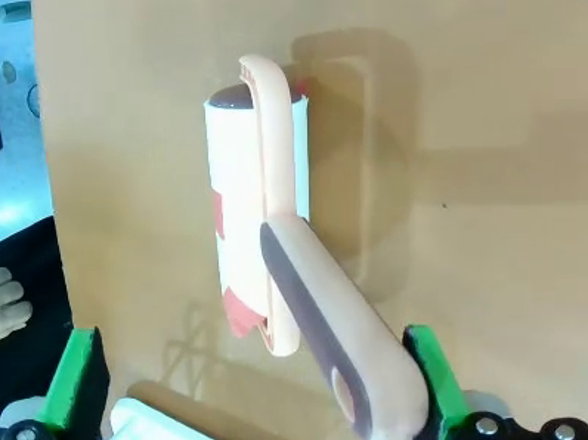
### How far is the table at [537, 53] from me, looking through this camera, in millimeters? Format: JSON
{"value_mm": 194}

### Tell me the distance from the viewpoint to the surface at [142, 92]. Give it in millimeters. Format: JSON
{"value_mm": 299}

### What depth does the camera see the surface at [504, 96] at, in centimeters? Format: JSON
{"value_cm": 20.7}

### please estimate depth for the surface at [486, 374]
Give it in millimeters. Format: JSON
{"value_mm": 259}

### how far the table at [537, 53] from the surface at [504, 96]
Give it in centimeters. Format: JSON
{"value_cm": 2.3}

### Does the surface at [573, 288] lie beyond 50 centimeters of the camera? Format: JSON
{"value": false}

